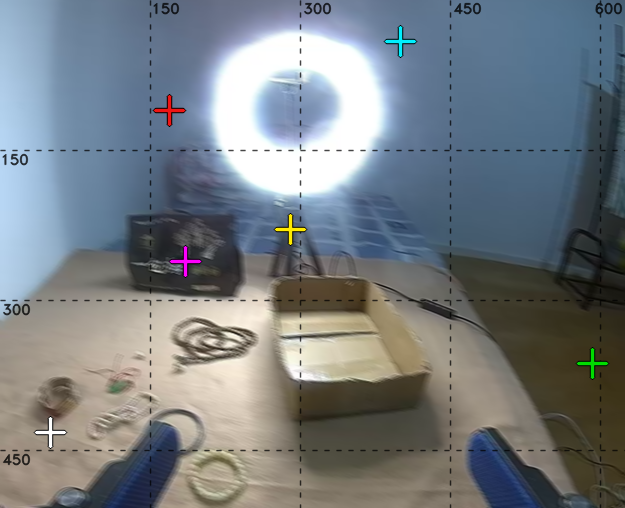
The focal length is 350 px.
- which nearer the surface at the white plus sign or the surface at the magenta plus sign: the surface at the white plus sign
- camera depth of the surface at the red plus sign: 131 centimetres
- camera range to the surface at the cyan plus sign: 159 centimetres
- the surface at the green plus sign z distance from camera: 103 centimetres
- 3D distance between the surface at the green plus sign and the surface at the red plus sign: 204 centimetres
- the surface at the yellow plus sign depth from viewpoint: 64 centimetres
